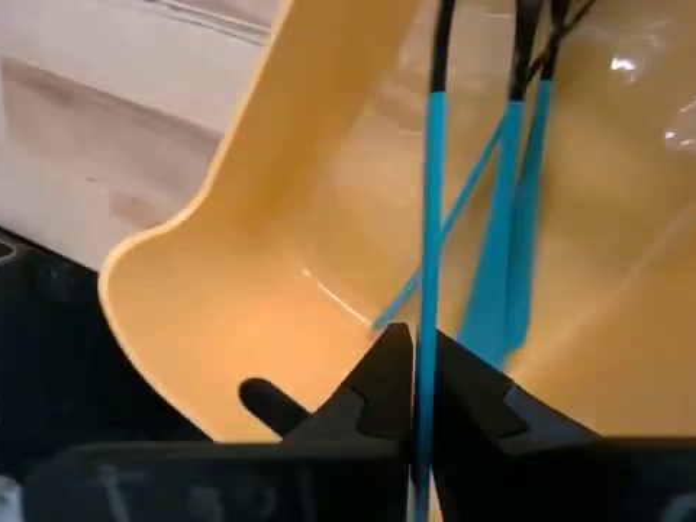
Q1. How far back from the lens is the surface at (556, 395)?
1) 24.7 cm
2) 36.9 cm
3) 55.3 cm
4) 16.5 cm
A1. 4)

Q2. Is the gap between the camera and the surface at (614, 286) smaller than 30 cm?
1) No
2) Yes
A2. 2)

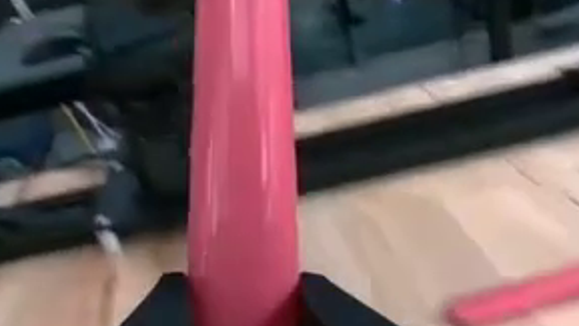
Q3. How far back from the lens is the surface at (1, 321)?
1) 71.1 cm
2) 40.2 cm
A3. 2)

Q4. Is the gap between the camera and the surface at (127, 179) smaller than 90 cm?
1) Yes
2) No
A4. 1)

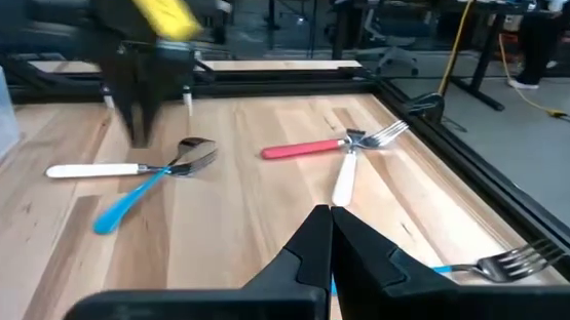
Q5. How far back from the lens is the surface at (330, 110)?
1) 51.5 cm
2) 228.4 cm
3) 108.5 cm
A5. 1)

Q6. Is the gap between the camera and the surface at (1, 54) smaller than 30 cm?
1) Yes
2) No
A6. 2)

